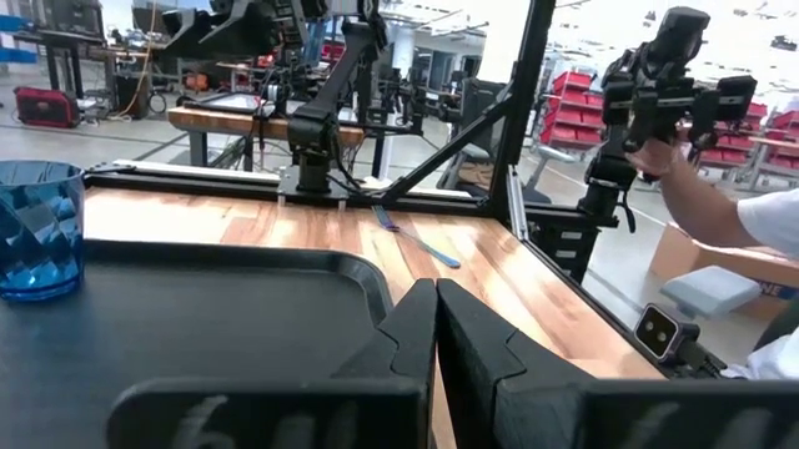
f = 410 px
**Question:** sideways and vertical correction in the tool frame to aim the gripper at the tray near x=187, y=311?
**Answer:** 22.2 centimeters left; 15.7 centimeters down

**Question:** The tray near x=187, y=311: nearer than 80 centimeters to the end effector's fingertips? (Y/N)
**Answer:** Y

